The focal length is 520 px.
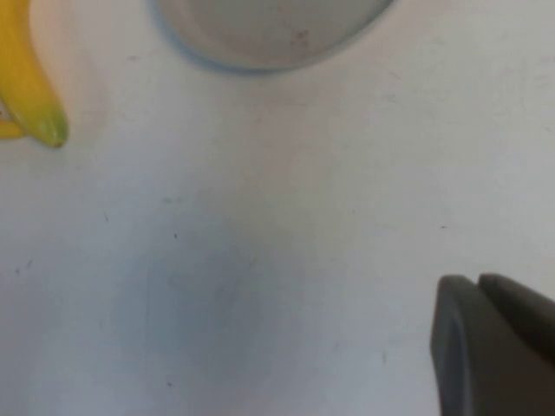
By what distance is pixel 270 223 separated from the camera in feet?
1.069

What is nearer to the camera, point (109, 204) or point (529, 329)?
point (529, 329)

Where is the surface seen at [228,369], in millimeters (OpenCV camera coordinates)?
(-29, 91, 320)

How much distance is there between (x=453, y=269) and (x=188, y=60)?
0.221 m

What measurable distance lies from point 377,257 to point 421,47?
0.421 ft

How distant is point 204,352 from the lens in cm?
32.7

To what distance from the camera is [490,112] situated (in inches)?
11.68

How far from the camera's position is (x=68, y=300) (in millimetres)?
363

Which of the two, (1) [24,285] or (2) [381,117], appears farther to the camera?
(1) [24,285]

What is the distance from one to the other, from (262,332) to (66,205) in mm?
170

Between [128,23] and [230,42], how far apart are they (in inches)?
3.38

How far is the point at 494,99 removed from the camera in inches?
11.70

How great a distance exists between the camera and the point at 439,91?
0.307 metres

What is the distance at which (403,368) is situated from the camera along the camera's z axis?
0.951 ft

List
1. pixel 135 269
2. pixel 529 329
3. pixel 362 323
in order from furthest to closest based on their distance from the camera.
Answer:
pixel 135 269
pixel 362 323
pixel 529 329

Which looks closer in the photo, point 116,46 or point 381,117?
point 381,117

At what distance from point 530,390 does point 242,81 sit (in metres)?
0.304

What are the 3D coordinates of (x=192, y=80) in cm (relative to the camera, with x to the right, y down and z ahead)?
(-5.7, -9.5, 35.8)

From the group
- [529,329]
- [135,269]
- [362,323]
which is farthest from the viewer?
[135,269]

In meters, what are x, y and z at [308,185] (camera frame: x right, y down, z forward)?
(0.020, -0.021, 0.322)

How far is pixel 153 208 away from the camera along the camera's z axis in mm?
353

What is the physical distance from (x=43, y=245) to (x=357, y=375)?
235 millimetres

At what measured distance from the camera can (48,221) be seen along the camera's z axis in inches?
14.88
